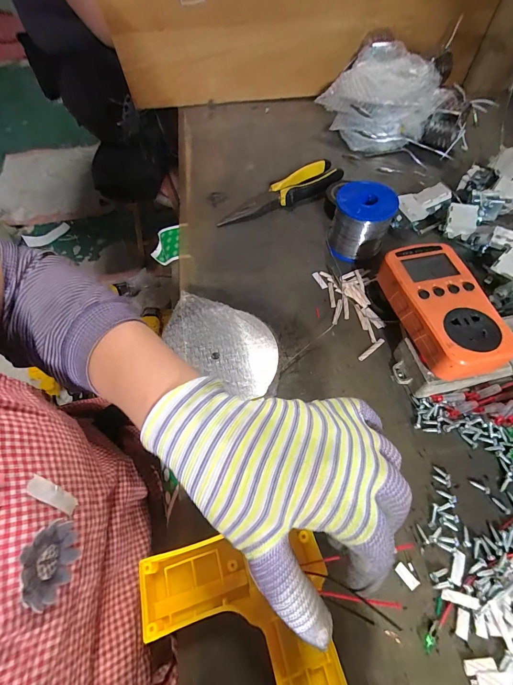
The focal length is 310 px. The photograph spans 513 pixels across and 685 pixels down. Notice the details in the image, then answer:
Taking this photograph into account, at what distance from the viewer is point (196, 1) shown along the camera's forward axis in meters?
0.439

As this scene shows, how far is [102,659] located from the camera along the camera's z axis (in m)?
0.189

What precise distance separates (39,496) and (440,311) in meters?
0.302

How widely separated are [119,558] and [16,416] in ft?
0.428

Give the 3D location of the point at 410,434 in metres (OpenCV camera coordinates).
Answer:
(0.136, 0.081, 0.270)

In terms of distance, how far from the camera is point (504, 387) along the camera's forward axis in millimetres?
268

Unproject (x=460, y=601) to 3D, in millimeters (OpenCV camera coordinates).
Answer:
(141, 179, 211)

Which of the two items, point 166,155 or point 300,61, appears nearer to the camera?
point 300,61

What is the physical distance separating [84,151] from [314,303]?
175.9cm

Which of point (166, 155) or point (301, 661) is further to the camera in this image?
point (166, 155)

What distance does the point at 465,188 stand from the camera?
0.408 metres

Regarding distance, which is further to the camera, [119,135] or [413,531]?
[119,135]

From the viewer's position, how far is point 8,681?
13.1cm

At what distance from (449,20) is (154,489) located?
868 mm

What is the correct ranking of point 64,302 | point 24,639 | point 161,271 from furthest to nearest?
1. point 161,271
2. point 64,302
3. point 24,639

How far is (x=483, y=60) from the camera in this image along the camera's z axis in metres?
0.550

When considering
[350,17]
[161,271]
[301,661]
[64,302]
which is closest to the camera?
[301,661]

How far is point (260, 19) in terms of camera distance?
0.525 m

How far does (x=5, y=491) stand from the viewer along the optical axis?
5.82 inches

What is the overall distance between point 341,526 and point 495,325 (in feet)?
0.698

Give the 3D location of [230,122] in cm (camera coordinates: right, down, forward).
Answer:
(-4.5, -37.6, 52.2)

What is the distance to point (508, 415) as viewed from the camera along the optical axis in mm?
263

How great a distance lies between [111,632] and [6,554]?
113 millimetres
